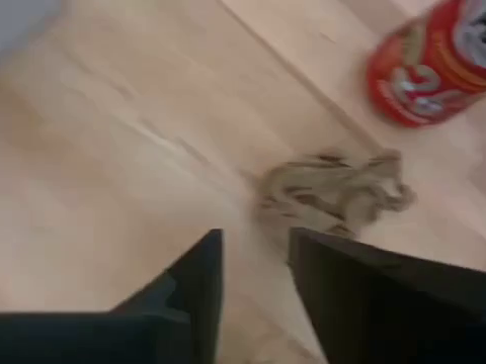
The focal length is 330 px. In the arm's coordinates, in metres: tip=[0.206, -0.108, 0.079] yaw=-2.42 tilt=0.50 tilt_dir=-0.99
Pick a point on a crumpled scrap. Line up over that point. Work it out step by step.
Crumpled scrap: at (334, 187)
Where the gripper would land: (230, 234)
Gap right in the picture ≈ 0.064 m
Gap up in the picture ≈ 0.029 m
Picture right, in the arm's axes = (cos(yaw), sin(yaw)) = (cos(-2.42), sin(-2.42)) = (-0.751, -0.661)
Picture up, in the arm's axes = (-sin(yaw), cos(yaw)) = (0.661, -0.751)
Move = gap right × picture right + gap up × picture up = 0.064 × (-0.751, -0.661) + 0.029 × (0.661, -0.751) = (-0.029, -0.064) m
New position = tip + move = (0.206, -0.108) + (-0.029, -0.064) = (0.177, -0.172) m
Length of the move = √((-0.029)² + (-0.064)²) = 0.070 m
Lined up before moving (within 0.02 m)? 0.070 ≥ 0.02, so no
